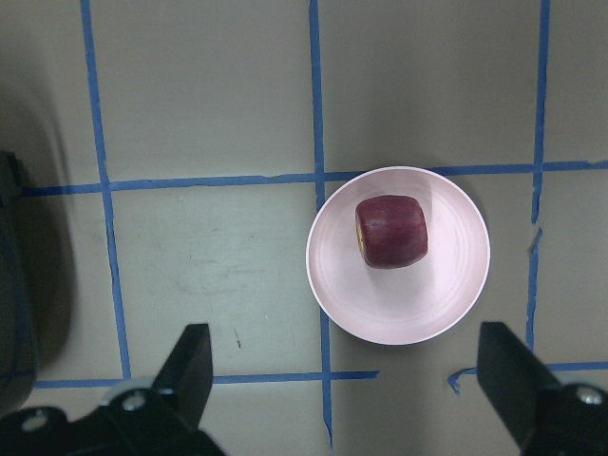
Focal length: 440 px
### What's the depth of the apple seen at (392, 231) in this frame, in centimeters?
Approximately 40.4cm.

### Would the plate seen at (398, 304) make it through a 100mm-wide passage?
Nope.

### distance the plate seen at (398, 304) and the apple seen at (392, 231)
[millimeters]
Approximately 129mm.

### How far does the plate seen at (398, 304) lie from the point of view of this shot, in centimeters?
Approximately 49.9cm.

